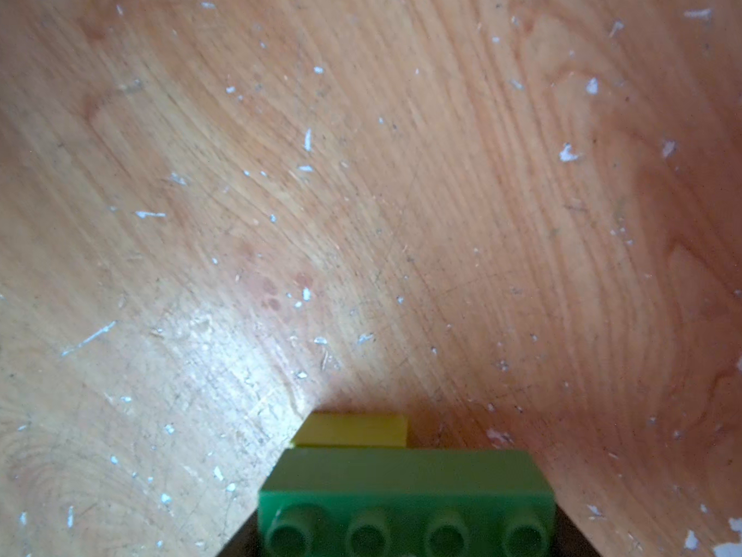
Where along the depth axis is the green brick at (405, 535), counting from the camera? Round it.
Answer:
7 centimetres.
